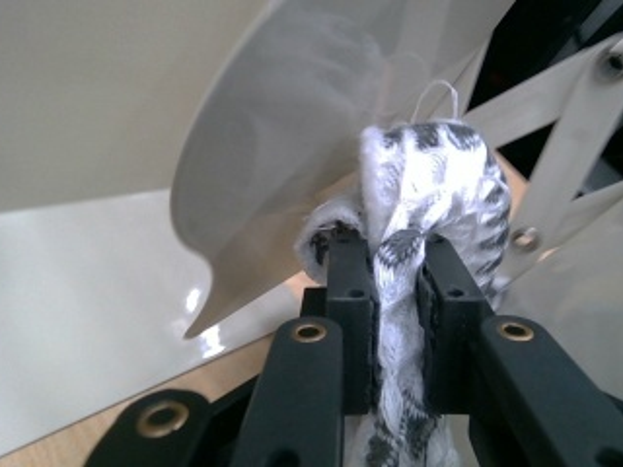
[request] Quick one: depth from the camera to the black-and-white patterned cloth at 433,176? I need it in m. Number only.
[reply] 0.092
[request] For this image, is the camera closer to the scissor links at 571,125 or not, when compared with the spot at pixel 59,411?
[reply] Yes
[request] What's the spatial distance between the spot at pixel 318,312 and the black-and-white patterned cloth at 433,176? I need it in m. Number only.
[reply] 0.039
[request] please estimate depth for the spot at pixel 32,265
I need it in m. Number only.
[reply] 0.161
